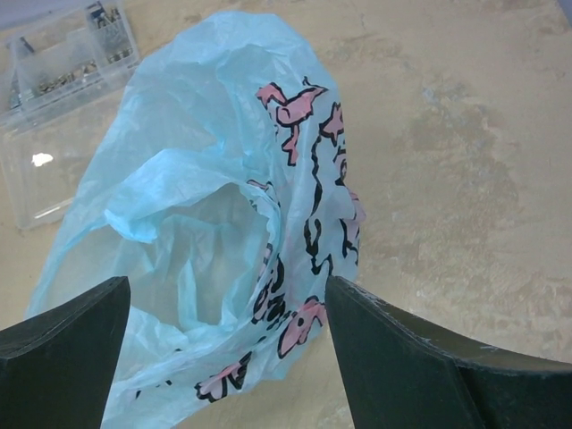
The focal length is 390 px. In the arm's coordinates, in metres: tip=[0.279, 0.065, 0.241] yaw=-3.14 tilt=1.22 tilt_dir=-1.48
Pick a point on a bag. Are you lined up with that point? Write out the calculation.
Bag: at (216, 214)
Spot straight below the gripper: (259, 320)
Offset right in the picture ≈ -0.058 m
Offset up in the picture ≈ 0.122 m
Picture right, in the arm's axes = (cos(yaw), sin(yaw)) = (cos(-3.14), sin(-3.14)) = (-1.000, -0.002)
Picture up, in the arm's axes = (-sin(yaw), cos(yaw)) = (0.002, -1.000)
Move = offset right × picture right + offset up × picture up = -0.058 × (-1.000, -0.002) + 0.122 × (0.002, -1.000) = (0.058, -0.122) m
New position = tip + move = (0.279, 0.065) + (0.058, -0.122) = (0.337, -0.057) m
Distance to move = √(0.058² + (-0.122)²) = 0.135 m
Lined up (within 0.02 m)? 0.135 ≥ 0.02, so no
